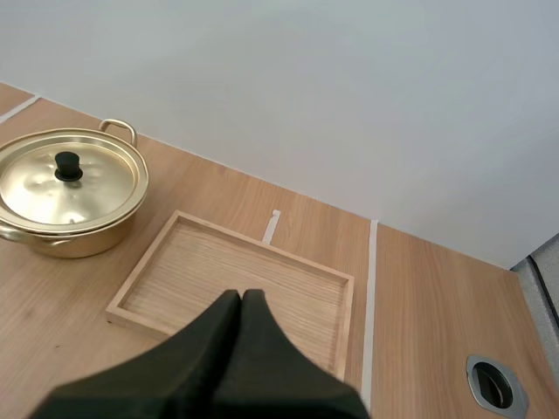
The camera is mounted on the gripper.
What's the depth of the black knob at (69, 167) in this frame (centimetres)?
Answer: 36.7 centimetres
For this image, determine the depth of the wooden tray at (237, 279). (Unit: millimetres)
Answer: 432 millimetres
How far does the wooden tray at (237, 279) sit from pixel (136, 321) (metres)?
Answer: 0.127 metres
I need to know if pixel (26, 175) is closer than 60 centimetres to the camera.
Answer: yes
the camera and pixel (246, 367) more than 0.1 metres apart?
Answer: no
